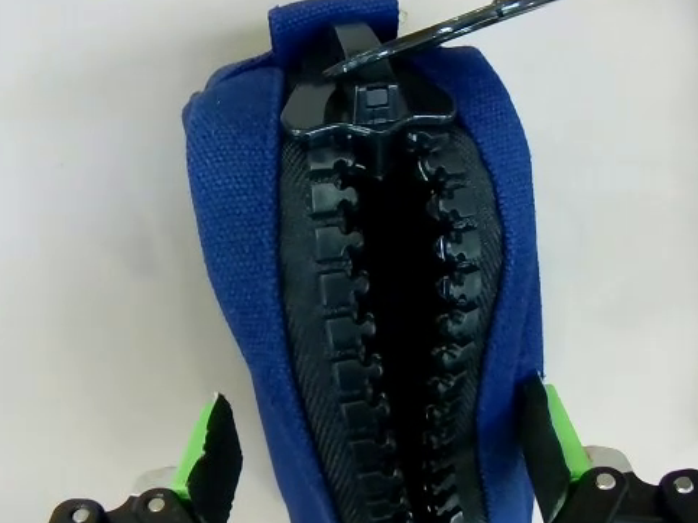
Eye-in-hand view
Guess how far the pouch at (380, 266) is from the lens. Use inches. I'd say 4.2 in.
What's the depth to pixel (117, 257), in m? Its depth is about 0.189 m.
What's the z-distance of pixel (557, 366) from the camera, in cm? 23.0 cm or so.
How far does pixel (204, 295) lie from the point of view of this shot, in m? Somewhere near 0.198 m.
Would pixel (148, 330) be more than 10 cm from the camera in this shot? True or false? true
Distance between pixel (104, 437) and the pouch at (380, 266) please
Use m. Close to 0.181 m.
